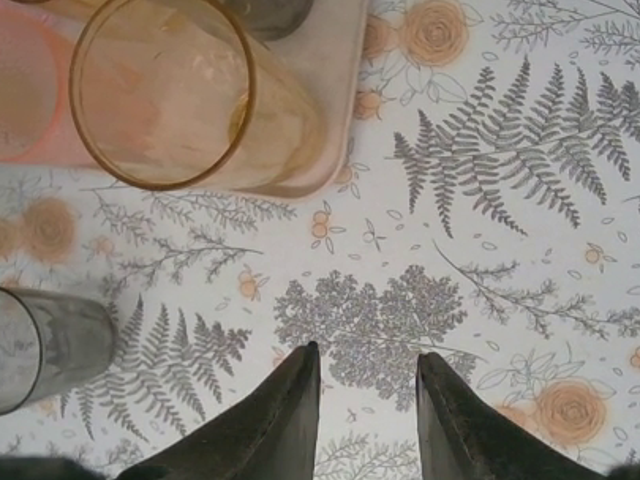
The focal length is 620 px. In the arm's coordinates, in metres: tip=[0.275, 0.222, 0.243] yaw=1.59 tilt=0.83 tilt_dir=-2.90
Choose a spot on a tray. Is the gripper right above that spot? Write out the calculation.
Tray: at (353, 19)
Spot straight below the gripper: (464, 291)
Error right in the picture ≈ -0.066 m
Error up in the picture ≈ 0.161 m
Picture right, in the arm's axes = (cos(yaw), sin(yaw)) = (cos(1.59), sin(1.59)) = (-0.019, 1.000)
Picture up, in the arm's axes = (-sin(yaw), cos(yaw)) = (-1.000, -0.019)
Move = error right × picture right + error up × picture up = -0.066 × (-0.019, 1.000) + 0.161 × (-1.000, -0.019) = (-0.160, -0.069) m
Target = tip + move = (0.275, 0.222) + (-0.160, -0.069) = (0.115, 0.153) m
Length of the move = √((-0.160)² + (-0.069)²) = 0.174 m
Lined up (within 0.02 m)? 0.174 ≥ 0.02, so no
